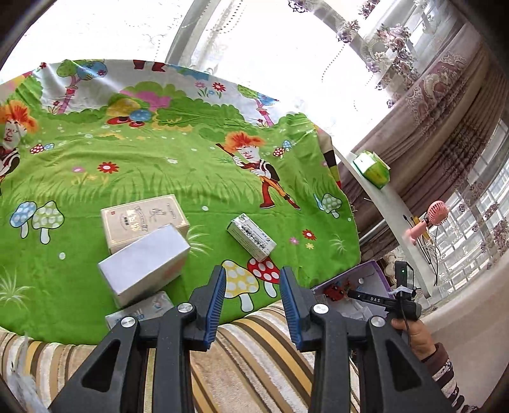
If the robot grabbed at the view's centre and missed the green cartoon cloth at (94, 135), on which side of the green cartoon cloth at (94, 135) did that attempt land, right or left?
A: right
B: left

A

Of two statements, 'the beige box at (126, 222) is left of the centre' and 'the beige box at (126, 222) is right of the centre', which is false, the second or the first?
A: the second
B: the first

A

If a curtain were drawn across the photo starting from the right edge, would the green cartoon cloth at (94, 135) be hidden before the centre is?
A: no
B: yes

A

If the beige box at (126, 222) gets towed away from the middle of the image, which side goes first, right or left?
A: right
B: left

B

